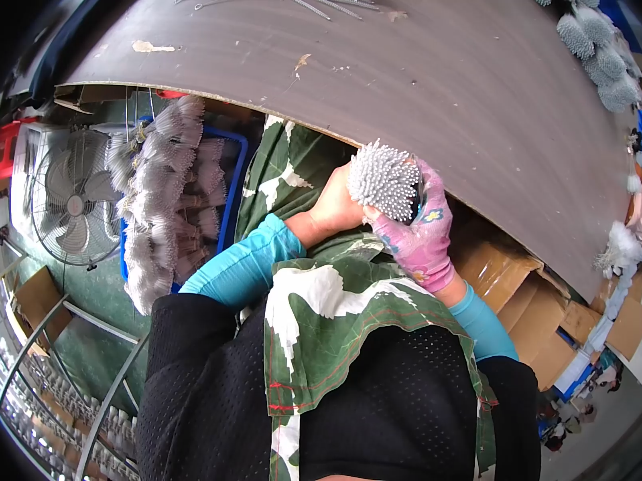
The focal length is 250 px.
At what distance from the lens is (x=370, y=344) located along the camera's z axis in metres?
0.20

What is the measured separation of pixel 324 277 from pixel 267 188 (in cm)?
19.9

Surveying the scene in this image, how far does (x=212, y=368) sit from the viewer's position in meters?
0.17

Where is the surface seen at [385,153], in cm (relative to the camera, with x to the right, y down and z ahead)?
(6.6, -9.1, 23.9)

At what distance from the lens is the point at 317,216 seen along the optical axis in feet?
1.01

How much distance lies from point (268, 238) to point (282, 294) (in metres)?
0.11

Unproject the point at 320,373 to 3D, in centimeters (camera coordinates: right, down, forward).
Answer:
(-0.2, 10.0, 16.5)

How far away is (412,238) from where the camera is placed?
0.24 metres

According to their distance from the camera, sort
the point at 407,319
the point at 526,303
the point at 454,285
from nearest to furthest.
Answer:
1. the point at 407,319
2. the point at 454,285
3. the point at 526,303

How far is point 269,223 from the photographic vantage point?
0.30m

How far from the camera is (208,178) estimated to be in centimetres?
62.1

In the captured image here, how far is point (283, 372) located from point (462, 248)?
0.57 m

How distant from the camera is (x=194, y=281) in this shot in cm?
27.0

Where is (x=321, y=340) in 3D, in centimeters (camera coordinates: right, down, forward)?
(-0.1, 8.1, 18.8)

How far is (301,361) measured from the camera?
0.543ft

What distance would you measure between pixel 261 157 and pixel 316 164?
0.09 meters

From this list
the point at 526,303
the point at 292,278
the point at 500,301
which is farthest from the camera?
the point at 526,303

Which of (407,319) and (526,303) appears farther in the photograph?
(526,303)

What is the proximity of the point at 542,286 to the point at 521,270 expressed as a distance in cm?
34.4

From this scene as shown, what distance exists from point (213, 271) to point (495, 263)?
0.53 metres

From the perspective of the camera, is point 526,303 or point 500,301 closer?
point 500,301

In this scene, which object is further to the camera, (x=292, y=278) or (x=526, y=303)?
(x=526, y=303)

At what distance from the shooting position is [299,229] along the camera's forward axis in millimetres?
308
